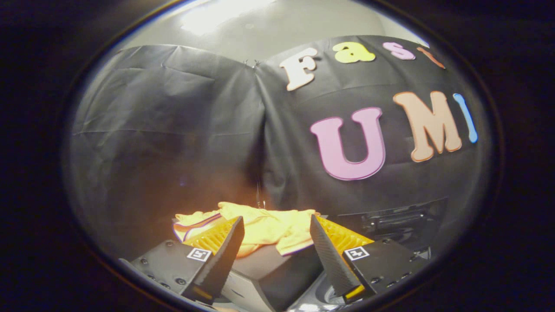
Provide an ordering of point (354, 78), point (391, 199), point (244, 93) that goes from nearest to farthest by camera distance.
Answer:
point (391, 199) < point (354, 78) < point (244, 93)

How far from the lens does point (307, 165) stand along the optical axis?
708 millimetres

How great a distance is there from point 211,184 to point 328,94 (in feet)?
2.554

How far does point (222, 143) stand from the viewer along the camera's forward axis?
65.9 cm

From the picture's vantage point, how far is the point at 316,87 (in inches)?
26.10

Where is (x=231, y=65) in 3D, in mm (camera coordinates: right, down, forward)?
(-330, -736, 694)

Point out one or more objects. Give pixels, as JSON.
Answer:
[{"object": "yellow shirt", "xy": [264, 227]}]

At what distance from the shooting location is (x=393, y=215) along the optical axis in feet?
1.446

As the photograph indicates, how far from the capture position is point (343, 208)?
60.2 cm

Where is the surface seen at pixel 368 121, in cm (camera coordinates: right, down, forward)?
(38.0, -19.9, 50.7)

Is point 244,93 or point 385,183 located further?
point 244,93

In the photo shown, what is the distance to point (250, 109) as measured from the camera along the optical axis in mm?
741

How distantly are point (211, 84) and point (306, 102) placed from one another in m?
0.551

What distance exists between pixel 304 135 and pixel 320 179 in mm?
269

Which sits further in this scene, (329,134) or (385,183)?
(329,134)

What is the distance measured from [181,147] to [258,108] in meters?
0.482

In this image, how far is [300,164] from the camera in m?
0.725

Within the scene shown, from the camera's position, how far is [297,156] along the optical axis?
2.399 feet
